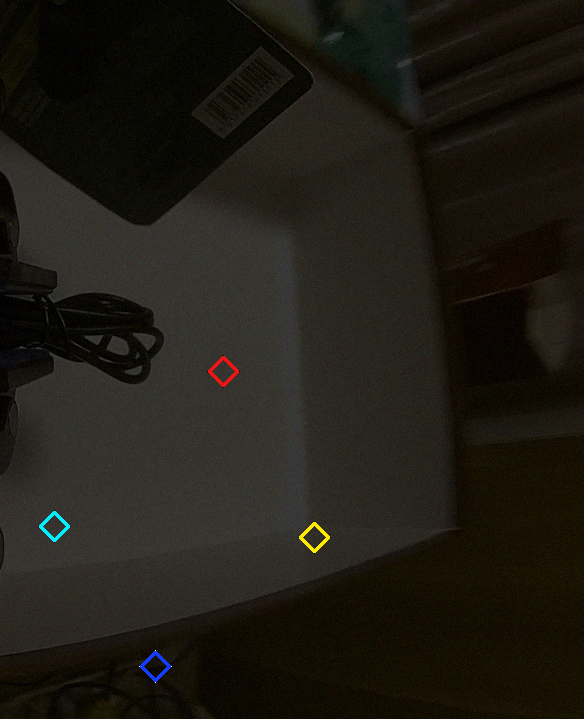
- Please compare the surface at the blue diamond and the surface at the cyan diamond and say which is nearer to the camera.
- the surface at the cyan diamond
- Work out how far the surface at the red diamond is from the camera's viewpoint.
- 0.348 metres
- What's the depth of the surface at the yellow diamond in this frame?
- 0.345 metres
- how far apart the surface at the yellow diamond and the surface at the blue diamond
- 0.429 metres
